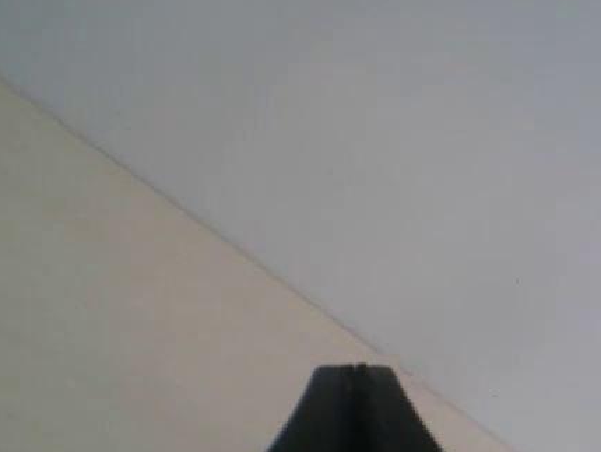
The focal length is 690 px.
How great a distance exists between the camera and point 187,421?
45.6 centimetres

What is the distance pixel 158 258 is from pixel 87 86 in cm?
17.1

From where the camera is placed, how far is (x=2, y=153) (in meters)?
0.554

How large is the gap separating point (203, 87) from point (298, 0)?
0.376ft

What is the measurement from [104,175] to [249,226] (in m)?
0.142

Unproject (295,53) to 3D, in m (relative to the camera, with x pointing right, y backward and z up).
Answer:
(-0.004, -0.602, 0.149)

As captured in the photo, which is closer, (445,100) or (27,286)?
(27,286)

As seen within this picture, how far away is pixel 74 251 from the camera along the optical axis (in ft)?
1.700

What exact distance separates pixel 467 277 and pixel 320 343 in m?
0.166

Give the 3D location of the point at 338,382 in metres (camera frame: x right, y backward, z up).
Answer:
(0.006, -0.106, -0.024)

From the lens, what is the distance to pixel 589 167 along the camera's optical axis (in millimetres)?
629

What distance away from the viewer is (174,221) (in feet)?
2.154

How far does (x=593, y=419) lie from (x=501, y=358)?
14.3cm

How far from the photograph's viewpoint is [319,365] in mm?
633

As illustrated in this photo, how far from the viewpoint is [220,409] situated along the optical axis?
0.489 metres

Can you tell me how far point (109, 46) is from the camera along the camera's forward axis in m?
0.612

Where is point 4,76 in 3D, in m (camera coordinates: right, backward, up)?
(-0.258, -0.631, 0.131)

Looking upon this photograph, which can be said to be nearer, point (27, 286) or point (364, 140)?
point (27, 286)

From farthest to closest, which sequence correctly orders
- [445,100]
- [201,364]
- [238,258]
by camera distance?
[238,258], [445,100], [201,364]

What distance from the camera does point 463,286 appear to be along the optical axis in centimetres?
70.2

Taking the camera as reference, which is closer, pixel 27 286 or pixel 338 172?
pixel 27 286

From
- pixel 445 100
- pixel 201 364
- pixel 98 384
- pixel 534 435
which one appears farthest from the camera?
pixel 534 435

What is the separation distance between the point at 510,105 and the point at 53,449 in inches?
17.87
